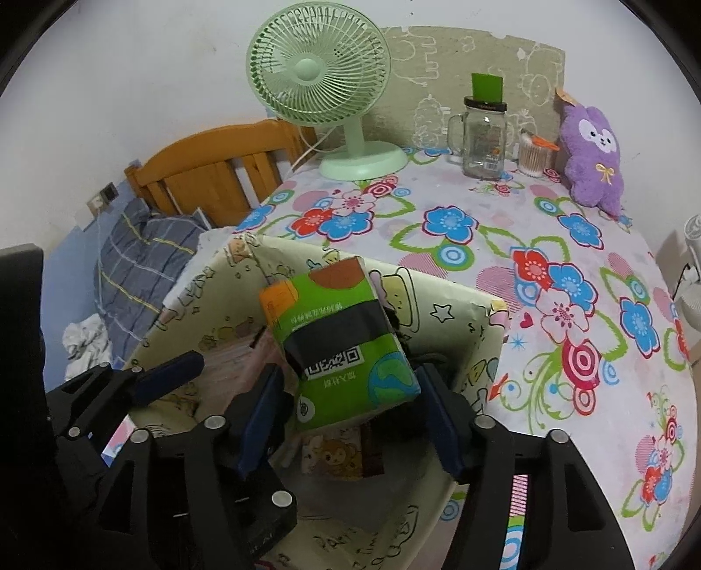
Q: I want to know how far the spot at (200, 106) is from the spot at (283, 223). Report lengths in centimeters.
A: I'd say 59.1 cm.
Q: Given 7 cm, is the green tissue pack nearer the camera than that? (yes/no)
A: no
